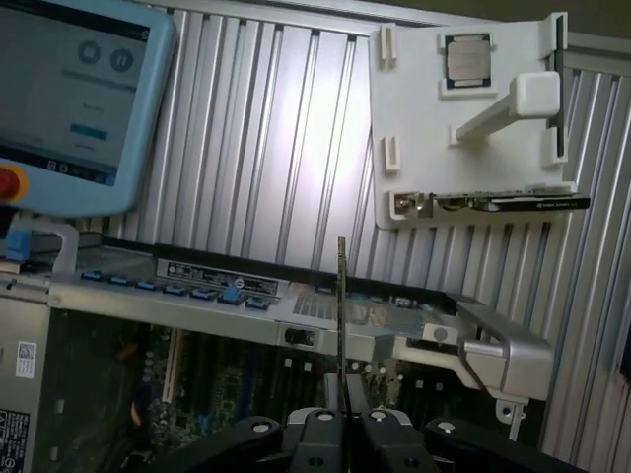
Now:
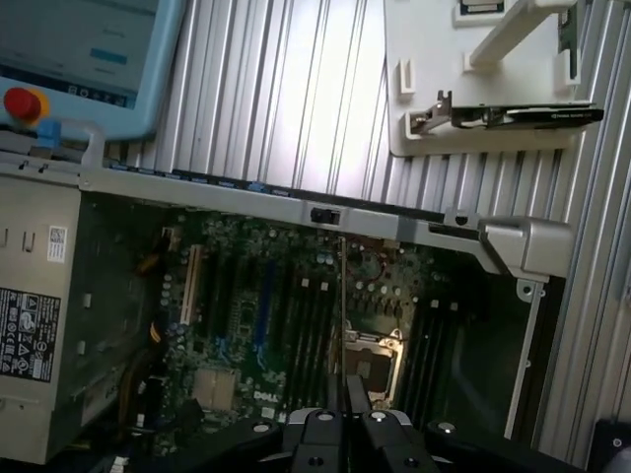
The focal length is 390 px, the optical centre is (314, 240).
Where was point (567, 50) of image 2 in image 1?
[554, 127]
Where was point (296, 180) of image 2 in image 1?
[280, 253]
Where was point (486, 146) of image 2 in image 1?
[473, 220]
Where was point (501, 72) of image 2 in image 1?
[489, 146]
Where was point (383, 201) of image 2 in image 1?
[369, 271]
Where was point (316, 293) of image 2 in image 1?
[300, 371]
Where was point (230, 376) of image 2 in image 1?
hidden
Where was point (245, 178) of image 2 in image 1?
[228, 251]
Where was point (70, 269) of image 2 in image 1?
[40, 384]
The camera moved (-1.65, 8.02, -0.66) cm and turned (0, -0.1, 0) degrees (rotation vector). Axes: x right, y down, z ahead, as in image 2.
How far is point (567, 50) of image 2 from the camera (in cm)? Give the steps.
In image 1: (554, 127)
Lens distortion: small
Corrected for the turn = (554, 127) rotated by (0, 0.1, 0) degrees = (555, 127)
Parallax in y = 127 − 50 = 77 px
Pixels from centre = 127 − 240 = -113 px
Depth = (focal length × move down − pixels from centre × move ahead) ÷ parallax = (390 × 8.02 − (-113) × (-0.66)) ÷ 77 = (3127.8 − 74.58) ÷ 77 = 3053.22 ÷ 77 = 39.7 cm
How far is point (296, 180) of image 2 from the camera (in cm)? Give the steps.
In image 1: (280, 253)
Lens distortion: small
Corrected for the turn = (280, 253) rotated by (0, 0.1, 0) degrees = (281, 253)
Parallax in y = 253 − 180 = 73 px
Pixels from centre = 253 − 240 = 13 px
Depth = (focal length × move down − pixels from centre × move ahead) ÷ parallax = (390 × 8.02 − 13 × (-0.66)) ÷ 73 = (3127.8 − (-8.58)) ÷ 73 = 3136.38 ÷ 73 = 43.0 cm
